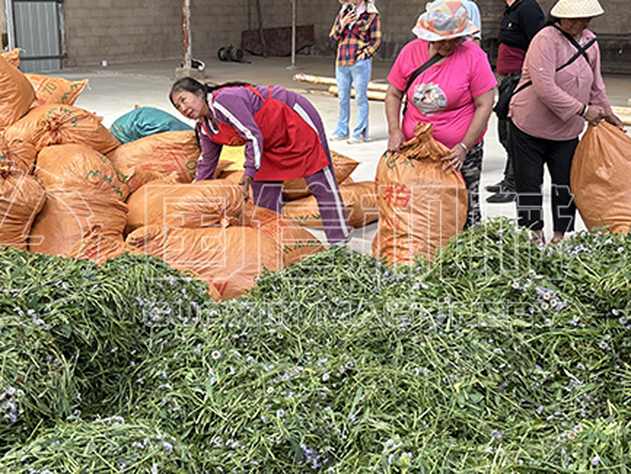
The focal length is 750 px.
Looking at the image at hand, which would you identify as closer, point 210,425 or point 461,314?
point 210,425

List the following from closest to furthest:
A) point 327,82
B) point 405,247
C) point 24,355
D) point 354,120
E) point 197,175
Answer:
point 24,355
point 405,247
point 197,175
point 354,120
point 327,82

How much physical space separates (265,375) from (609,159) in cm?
226

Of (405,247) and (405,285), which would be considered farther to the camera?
(405,247)

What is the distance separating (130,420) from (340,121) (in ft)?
18.4

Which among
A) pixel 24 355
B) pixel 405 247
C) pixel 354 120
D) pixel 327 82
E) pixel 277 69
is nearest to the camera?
pixel 24 355

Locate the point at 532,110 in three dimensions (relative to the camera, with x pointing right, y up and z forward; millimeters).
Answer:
(981, 580, 3559)

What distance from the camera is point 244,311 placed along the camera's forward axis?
2.08 meters

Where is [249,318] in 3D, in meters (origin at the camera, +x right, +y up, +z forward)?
(-0.18, -0.22, 2.03)

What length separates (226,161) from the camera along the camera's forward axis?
4546 millimetres

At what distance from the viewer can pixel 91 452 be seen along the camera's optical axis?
1.37m

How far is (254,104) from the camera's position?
11.1ft

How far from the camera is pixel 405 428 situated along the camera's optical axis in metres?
1.66

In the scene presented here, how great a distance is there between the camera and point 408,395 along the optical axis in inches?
68.6

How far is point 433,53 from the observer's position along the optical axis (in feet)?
11.0

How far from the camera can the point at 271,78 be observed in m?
12.3

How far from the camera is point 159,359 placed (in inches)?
74.0

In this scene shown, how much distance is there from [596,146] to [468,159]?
539 mm

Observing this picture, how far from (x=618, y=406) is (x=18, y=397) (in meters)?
1.38

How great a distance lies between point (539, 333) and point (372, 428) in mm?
595

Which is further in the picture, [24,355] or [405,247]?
[405,247]

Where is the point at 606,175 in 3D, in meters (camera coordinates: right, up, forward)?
(1.26, 0.27, 3.43)

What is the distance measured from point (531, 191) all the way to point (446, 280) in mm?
1619
